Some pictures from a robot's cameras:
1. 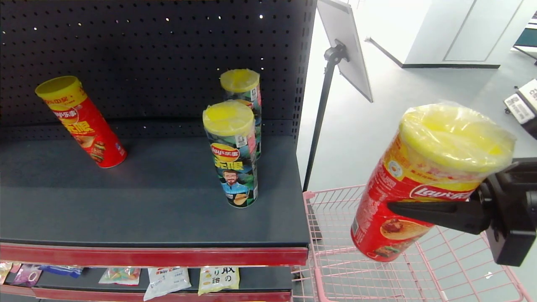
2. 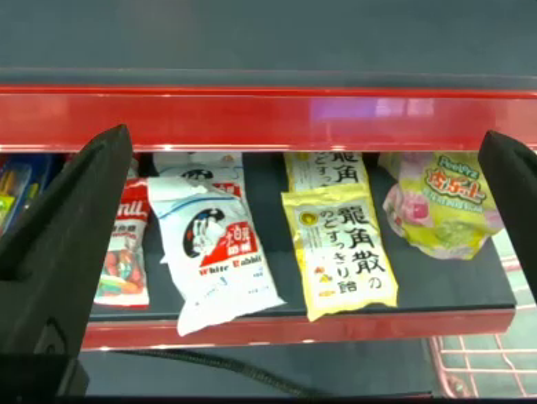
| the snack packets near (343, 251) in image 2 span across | 120 mm |
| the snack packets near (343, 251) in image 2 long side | 178 mm |
